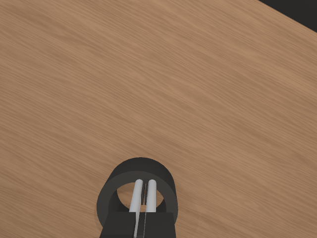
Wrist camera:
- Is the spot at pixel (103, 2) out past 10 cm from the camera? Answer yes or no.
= Yes.
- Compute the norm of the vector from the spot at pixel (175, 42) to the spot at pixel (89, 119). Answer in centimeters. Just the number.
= 16.4
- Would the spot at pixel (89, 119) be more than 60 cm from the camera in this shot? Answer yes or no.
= No.
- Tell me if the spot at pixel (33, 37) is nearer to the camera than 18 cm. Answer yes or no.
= No.
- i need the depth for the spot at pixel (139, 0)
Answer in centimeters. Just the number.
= 24.6
